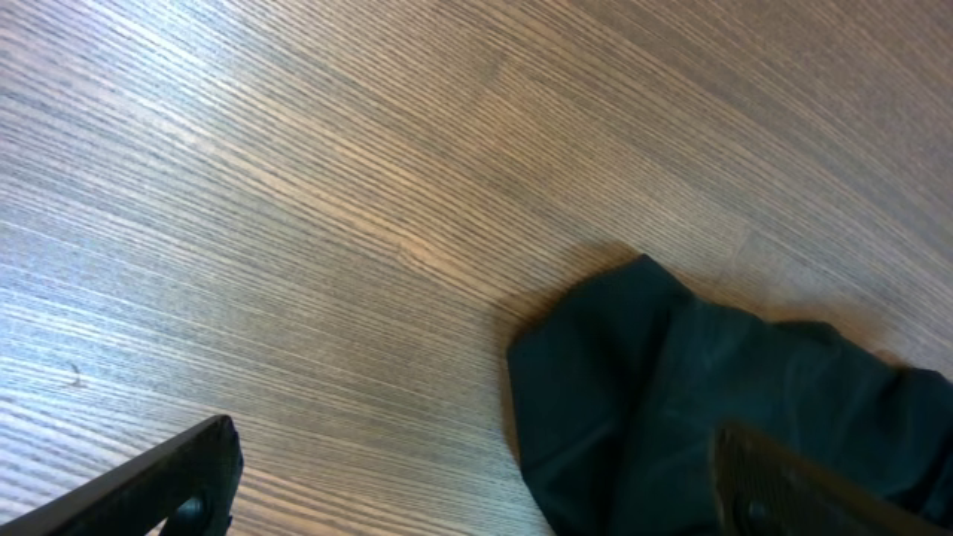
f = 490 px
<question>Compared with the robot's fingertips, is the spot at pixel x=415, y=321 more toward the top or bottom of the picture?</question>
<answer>top</answer>
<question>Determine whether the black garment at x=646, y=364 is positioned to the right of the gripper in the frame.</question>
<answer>yes</answer>
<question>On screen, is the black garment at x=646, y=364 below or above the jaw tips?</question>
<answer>above</answer>
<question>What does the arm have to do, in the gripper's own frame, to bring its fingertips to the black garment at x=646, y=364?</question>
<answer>right 3.5 inches, then down 3.4 inches, then forward 5.4 inches</answer>
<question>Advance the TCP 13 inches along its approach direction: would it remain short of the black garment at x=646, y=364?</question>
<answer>no</answer>
